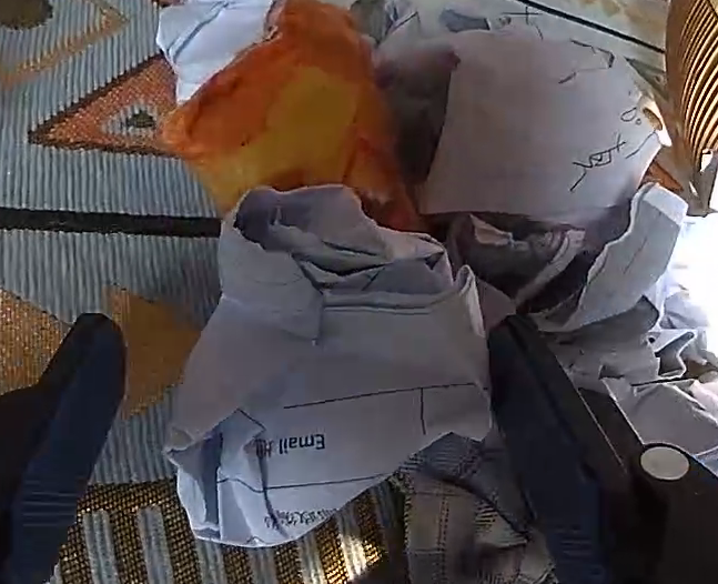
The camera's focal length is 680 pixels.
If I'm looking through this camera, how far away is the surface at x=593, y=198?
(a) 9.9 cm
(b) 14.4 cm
b
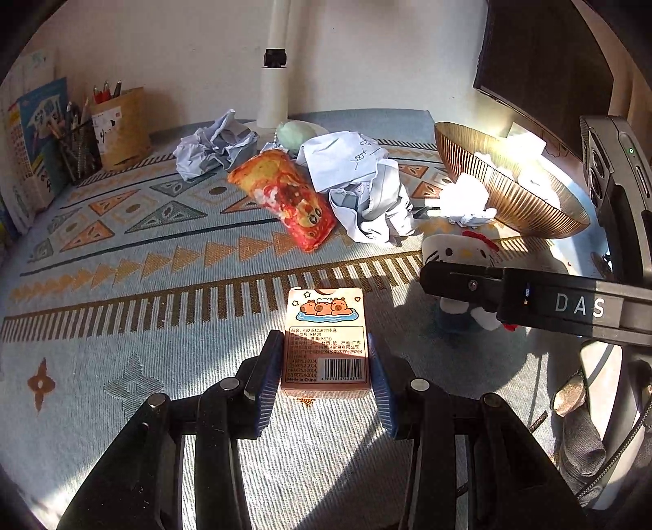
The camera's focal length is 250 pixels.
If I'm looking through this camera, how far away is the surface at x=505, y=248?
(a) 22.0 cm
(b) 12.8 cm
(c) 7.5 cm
a
